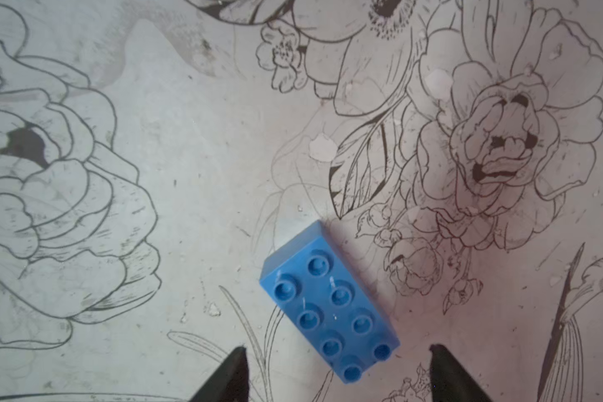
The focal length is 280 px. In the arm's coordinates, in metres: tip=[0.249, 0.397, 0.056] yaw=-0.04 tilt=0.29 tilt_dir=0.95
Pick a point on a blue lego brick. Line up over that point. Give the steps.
Blue lego brick: pixel (308, 280)
Where the gripper would land: (330, 315)
Gap right in the image: about -0.009 m
Gap up in the image: about 0.017 m
Image right, in the arm's axes = (cos(yaw), sin(yaw)) = (cos(-0.04), sin(-0.04)) = (0.999, -0.040)
Image up, in the arm's axes = (-sin(yaw), cos(yaw)) = (0.040, 0.999)
Move = gap right * image right + gap up * image up = -0.009 * (0.999, -0.040) + 0.017 * (0.040, 0.999) = (-0.008, 0.017) m
Target = tip + move = (0.249, 0.397) + (-0.008, 0.017) = (0.241, 0.414) m
Distance to move = sqrt((-0.008)^2 + 0.017^2) = 0.019 m
Lined up already (within 0.02 m)? 0.019 < 0.02, so yes
